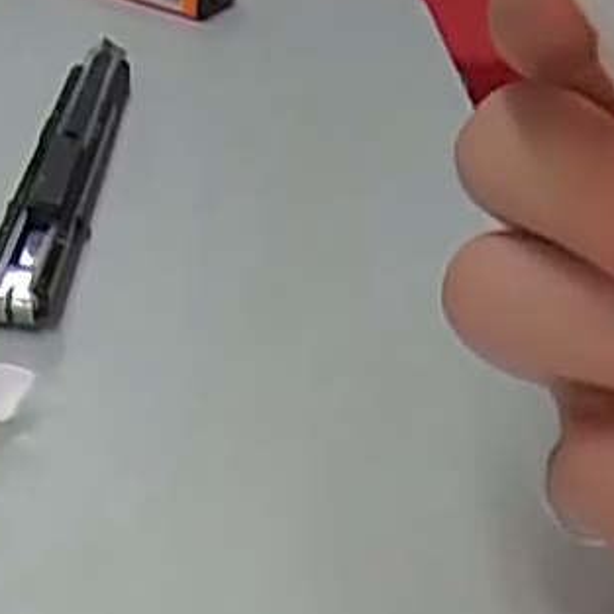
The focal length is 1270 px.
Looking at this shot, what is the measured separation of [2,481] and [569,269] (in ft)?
0.349

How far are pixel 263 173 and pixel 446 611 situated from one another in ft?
0.486

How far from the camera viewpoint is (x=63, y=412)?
0.233 meters

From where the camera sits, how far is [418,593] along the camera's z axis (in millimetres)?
203

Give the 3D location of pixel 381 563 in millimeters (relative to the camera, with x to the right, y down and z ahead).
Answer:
(12, 42, 207)

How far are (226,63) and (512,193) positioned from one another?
0.201 meters

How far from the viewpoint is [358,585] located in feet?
0.672

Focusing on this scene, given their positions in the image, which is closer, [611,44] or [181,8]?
[611,44]

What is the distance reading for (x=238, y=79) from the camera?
1.149 feet

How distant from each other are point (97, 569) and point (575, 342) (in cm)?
8.7

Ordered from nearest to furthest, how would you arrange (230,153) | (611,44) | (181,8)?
(611,44) → (230,153) → (181,8)

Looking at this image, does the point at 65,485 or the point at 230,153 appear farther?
the point at 230,153

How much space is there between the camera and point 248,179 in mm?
317

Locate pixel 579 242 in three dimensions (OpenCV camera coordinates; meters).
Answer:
(0.034, -0.008, 0.162)

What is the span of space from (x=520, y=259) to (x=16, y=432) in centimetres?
10.0

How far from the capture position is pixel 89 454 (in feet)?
0.742

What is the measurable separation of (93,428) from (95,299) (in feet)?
0.139

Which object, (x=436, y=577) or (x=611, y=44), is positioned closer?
(x=611, y=44)

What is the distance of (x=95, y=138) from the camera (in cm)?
30.5

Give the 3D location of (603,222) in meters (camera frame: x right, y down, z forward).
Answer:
(0.036, -0.010, 0.158)

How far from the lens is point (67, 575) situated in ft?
0.657

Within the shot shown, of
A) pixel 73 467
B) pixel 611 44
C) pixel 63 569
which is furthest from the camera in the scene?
pixel 73 467

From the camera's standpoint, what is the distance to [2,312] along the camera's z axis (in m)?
0.248
